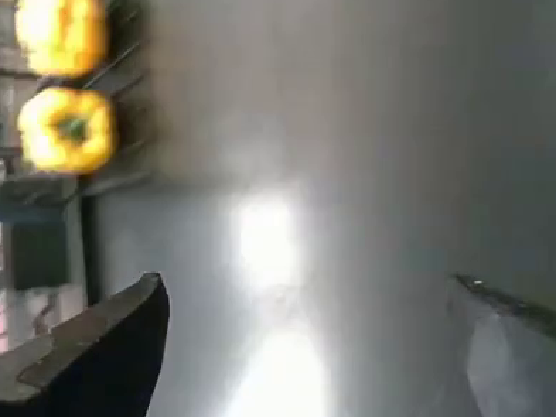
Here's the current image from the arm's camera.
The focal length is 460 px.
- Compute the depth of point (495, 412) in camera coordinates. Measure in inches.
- About 3 inches
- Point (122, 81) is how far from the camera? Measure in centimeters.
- About 38 centimeters
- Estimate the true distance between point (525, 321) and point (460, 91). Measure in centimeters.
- About 10 centimeters
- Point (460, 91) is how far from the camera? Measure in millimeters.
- About 156 millimeters
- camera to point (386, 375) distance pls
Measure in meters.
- About 0.18 meters
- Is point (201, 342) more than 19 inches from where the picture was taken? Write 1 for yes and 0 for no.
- 0
